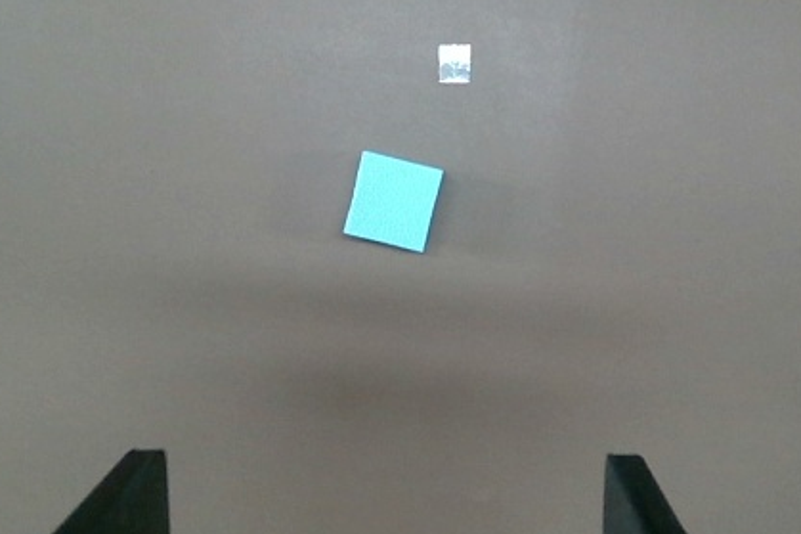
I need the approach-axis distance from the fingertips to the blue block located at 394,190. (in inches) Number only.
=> 14.6
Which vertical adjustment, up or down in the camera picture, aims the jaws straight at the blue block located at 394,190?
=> up
